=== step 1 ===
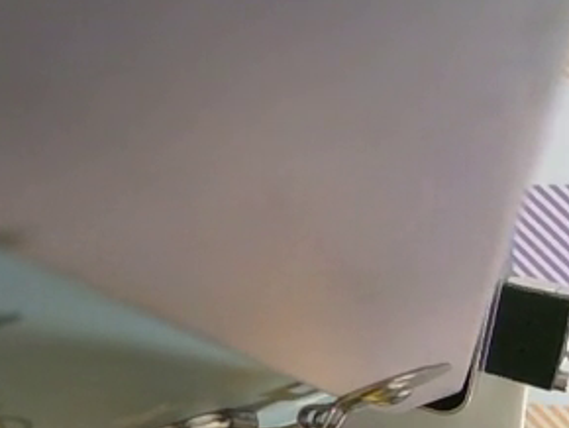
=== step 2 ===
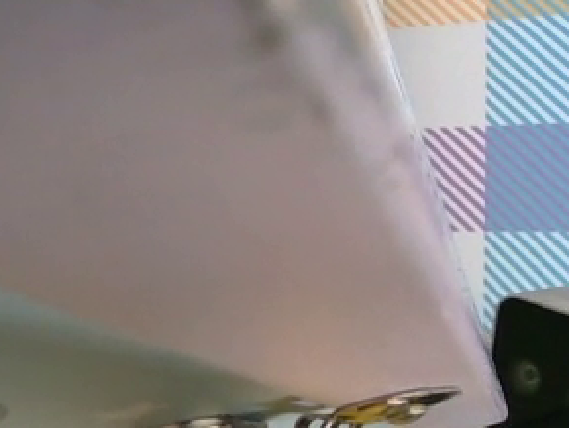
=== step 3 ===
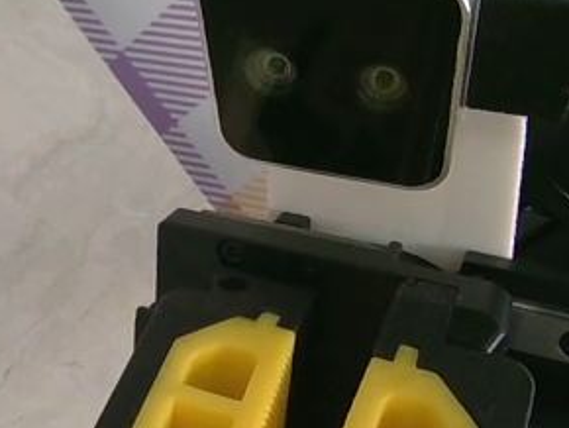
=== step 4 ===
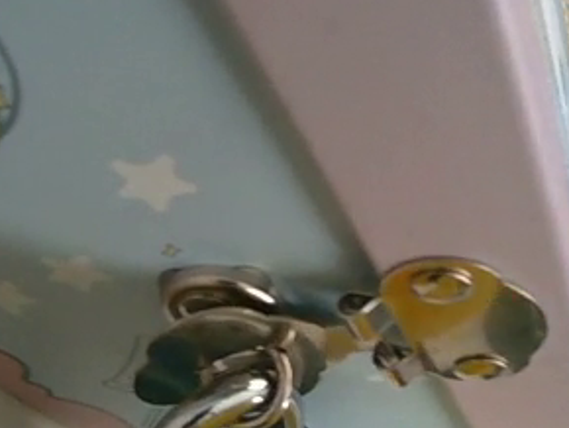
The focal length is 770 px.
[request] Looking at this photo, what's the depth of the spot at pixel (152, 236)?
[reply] About 0.067 m from the camera.
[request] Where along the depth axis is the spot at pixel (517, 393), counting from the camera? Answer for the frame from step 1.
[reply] I'd estimate 0.189 m.
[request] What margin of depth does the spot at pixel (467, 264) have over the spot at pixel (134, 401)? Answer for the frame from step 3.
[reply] It's 0.037 m deeper.
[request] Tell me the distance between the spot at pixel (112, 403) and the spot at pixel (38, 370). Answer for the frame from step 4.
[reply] About 0.012 m.
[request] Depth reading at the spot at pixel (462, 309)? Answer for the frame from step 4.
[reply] Somewhere near 0.066 m.
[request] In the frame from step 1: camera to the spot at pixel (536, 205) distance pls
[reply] That's 0.639 m.
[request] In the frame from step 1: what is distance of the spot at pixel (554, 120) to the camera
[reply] That's 0.640 m.
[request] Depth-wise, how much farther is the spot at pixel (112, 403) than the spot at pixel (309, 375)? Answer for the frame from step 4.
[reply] Close to 0.023 m.
